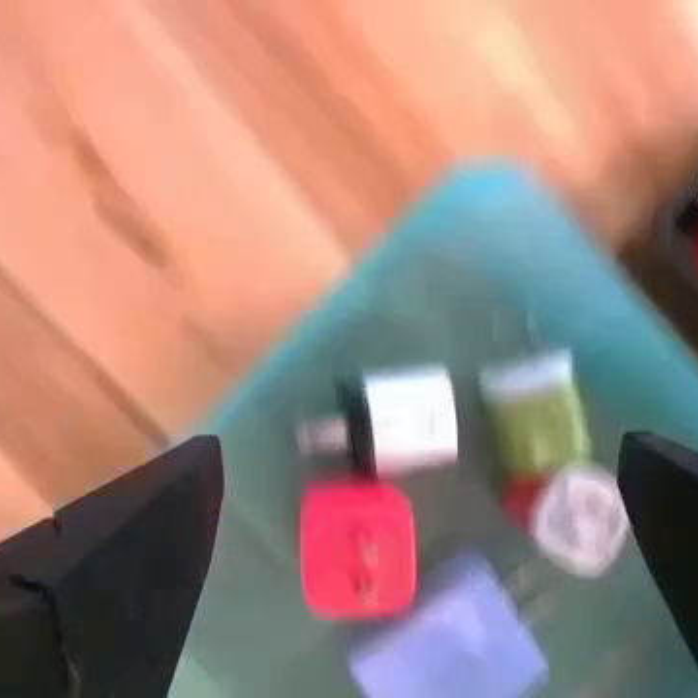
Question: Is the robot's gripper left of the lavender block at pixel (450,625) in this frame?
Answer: yes

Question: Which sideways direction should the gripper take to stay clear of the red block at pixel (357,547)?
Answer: right

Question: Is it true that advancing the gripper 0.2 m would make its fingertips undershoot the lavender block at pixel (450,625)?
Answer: no

